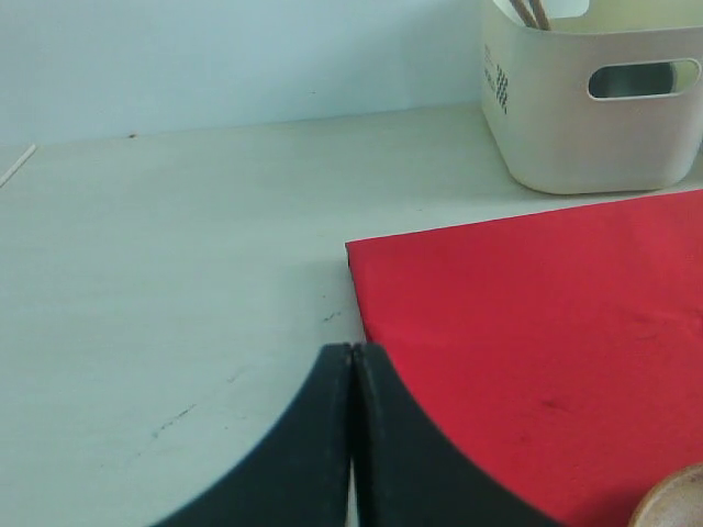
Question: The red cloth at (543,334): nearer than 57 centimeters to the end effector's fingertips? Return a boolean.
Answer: true

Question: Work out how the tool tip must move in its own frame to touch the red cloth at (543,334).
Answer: right 11.7 centimeters, then down 10.0 centimeters, then forward 19.2 centimeters

